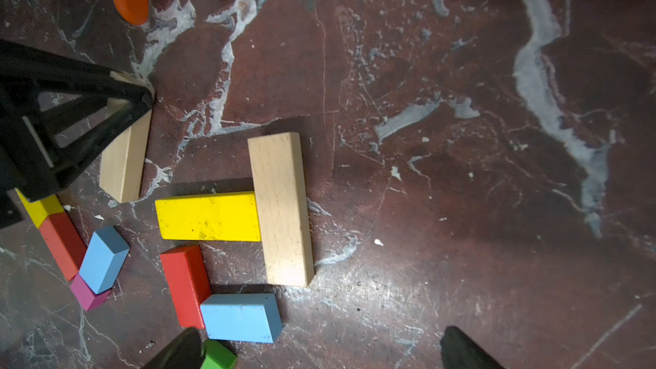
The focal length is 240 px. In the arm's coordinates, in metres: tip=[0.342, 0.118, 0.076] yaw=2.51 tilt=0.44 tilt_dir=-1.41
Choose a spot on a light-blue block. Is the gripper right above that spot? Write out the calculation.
Light-blue block: at (242, 317)
Where the gripper would land: (354, 267)
Gap right in the picture ≈ -0.078 m
Gap up in the picture ≈ -0.042 m
Picture right, in the arm's axes = (cos(yaw), sin(yaw)) = (cos(2.51), sin(2.51)) = (-0.807, 0.590)
Picture up, in the arm's axes = (-sin(yaw), cos(yaw)) = (-0.590, -0.807)
Move = gap right * picture right + gap up * picture up = -0.078 * (-0.807, 0.590) + (-0.042) * (-0.590, -0.807) = (0.088, -0.012) m
Goal = tip + move = (0.342, 0.118) + (0.088, -0.012) = (0.430, 0.106) m
Length of the move = sqrt(0.088^2 + (-0.012)^2) = 0.089 m
Lined up (within 0.02 m)? 0.089 >= 0.02, so no
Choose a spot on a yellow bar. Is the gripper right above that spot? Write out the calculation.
Yellow bar: at (201, 216)
Where the gripper would land: (354, 267)
Gap right in the picture ≈ -0.108 m
Gap up in the picture ≈ 0.026 m
Picture right, in the arm's axes = (cos(yaw), sin(yaw)) = (cos(2.51), sin(2.51)) = (-0.807, 0.590)
Picture up, in the arm's axes = (-sin(yaw), cos(yaw)) = (-0.590, -0.807)
Move = gap right * picture right + gap up * picture up = -0.108 * (-0.807, 0.590) + 0.026 * (-0.590, -0.807) = (0.072, -0.085) m
Goal = tip + move = (0.342, 0.118) + (0.072, -0.085) = (0.414, 0.033) m
Length of the move = sqrt(0.072^2 + (-0.085)^2) = 0.111 m
Lined up (within 0.02 m)? 0.111 >= 0.02, so no
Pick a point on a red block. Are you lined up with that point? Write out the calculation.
Red block: at (181, 260)
Where the gripper would land: (354, 267)
Gap right in the picture ≈ -0.132 m
Gap up in the picture ≈ -0.008 m (as if seen from straight overhead; perspective puts the point's pixel above the landing spot)
Picture right, in the arm's axes = (cos(yaw), sin(yaw)) = (cos(2.51), sin(2.51)) = (-0.807, 0.590)
Picture up, in the arm's axes = (-sin(yaw), cos(yaw)) = (-0.590, -0.807)
Move = gap right * picture right + gap up * picture up = -0.132 * (-0.807, 0.590) + (-0.008) * (-0.590, -0.807) = (0.111, -0.071) m
Goal = tip + move = (0.342, 0.118) + (0.111, -0.071) = (0.453, 0.047) m
Length of the move = sqrt(0.111^2 + (-0.071)^2) = 0.132 m
Lined up (within 0.02 m)? 0.132 >= 0.02, so no
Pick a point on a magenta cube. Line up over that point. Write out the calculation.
Magenta cube: at (92, 300)
Where the gripper would land: (354, 267)
Gap right in the picture ≈ -0.260 m
Gap up in the picture ≈ -0.068 m
Picture right, in the arm's axes = (cos(yaw), sin(yaw)) = (cos(2.51), sin(2.51)) = (-0.807, 0.590)
Picture up, in the arm's axes = (-sin(yaw), cos(yaw)) = (-0.590, -0.807)
Move = gap right * picture right + gap up * picture up = -0.260 * (-0.807, 0.590) + (-0.068) * (-0.590, -0.807) = (0.250, -0.099) m
Goal = tip + move = (0.342, 0.118) + (0.250, -0.099) = (0.592, 0.019) m
Length of the move = sqrt(0.250^2 + (-0.099)^2) = 0.269 m
Lined up to begin with (within 0.02 m)? 0.269 >= 0.02, so no
